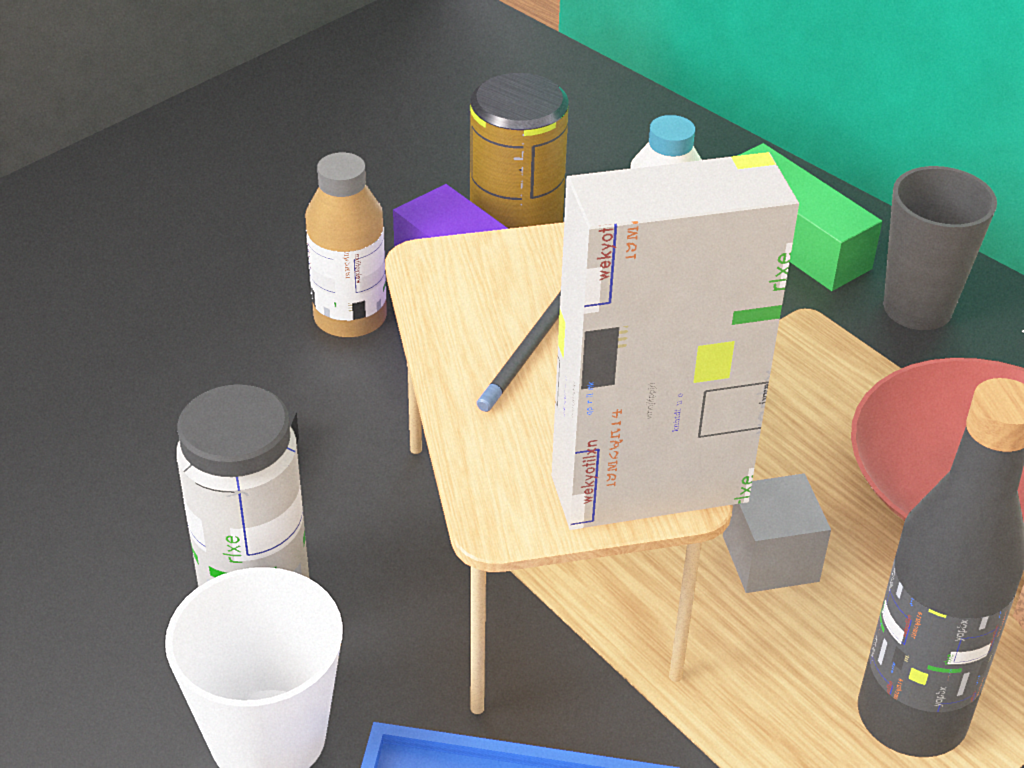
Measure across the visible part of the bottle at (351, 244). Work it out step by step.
Actual size ≈ 4.8 cm
Opposite edges: (308, 246), (383, 243)
Size in the image = √((383 - 308)² + (246 - 243)²) = 75 px
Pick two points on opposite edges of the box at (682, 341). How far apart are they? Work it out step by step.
Actual size ≈ 9.6 cm
Opposite edges: (559, 335), (774, 346)
Size in the image = √((774 - 559)² + (346 - 335)²) = 215 px
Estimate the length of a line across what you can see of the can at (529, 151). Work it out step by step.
Actual size ≈ 6.4 cm
Opposite edges: (470, 151), (565, 151)
Size in the image = 565 - 470 = 95 px
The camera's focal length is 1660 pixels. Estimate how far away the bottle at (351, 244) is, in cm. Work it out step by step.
Depth = focal length × actual size / size in the image = 1660 × 4.8 / 75 = 106.2 cm
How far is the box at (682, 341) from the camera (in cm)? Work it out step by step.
Depth = focal length × actual size / size in the image = 1660 × 9.6 / 215 = 74.1 cm
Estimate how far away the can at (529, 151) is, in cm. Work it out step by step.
Depth = focal length × actual size / size in the image = 1660 × 6.4 / 95 = 111.8 cm
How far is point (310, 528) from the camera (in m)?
0.99
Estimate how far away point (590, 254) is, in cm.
68.1
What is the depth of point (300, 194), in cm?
123.4
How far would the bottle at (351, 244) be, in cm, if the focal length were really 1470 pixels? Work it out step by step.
Depth = focal length × actual size / size in the image = 1470 × 4.8 / 75 = 94.1 cm
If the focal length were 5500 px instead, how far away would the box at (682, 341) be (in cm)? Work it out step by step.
Depth = focal length × actual size / size in the image = 5500 × 9.6 / 215 = 245.6 cm
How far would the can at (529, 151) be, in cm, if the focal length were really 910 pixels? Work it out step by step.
Depth = focal length × actual size / size in the image = 910 × 6.4 / 95 = 61.3 cm
